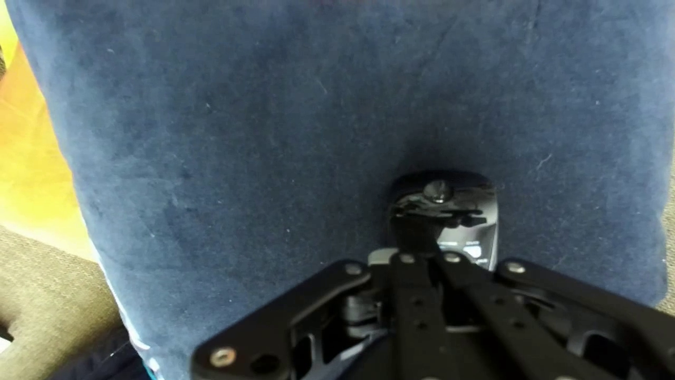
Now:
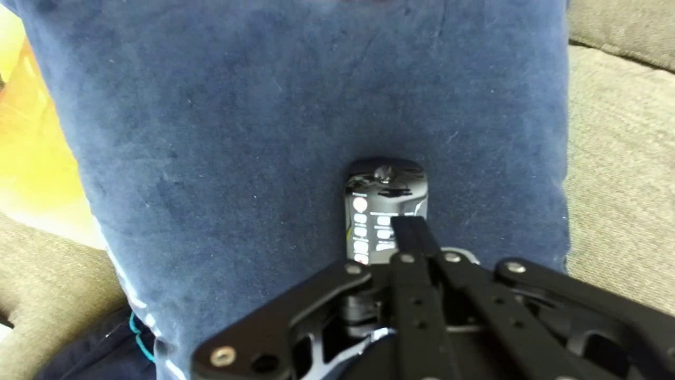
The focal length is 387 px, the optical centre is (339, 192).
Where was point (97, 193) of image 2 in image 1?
[93, 215]
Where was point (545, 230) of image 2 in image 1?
[644, 278]
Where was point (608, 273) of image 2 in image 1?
out of view
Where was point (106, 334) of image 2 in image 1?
[111, 353]
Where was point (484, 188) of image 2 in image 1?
[577, 226]
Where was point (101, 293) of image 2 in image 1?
[108, 305]
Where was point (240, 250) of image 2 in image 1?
[265, 296]
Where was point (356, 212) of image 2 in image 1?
hidden
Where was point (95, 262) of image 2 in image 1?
hidden
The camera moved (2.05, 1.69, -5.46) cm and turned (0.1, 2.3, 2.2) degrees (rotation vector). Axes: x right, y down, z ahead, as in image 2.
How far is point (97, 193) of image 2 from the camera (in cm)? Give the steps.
Match in image 1: (93, 215)
Lens distortion: small
With the camera's turn undone = (93, 215) rotated by (-0.1, -2.3, -2.2) degrees = (72, 226)
Shift in y = 226 - 193 = 33 px
Pixels from centre = 226 - 192 = 34 px
Depth = (focal length * move down - pixels from centre * move ahead) / shift = (387 * 1.69 - 34 * (-5.46)) / 33 = (654.03 - (-185.64)) / 33 = 839.67 / 33 = 25.4 cm
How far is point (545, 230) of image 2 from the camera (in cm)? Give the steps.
Match in image 1: (644, 278)
Lens distortion: small
With the camera's turn undone = (644, 278) rotated by (-0.1, -2.3, -2.2) degrees = (623, 265)
Shift in x = 623 - 545 = 78 px
Pixels from centre = 623 - 339 = 284 px
Depth = (focal length * move right - pixels from centre * move ahead) / shift = (387 * 2.05 - 284 * (-5.46)) / 78 = (793.35 - (-1550.64)) / 78 = 2343.99 / 78 = 30.1 cm
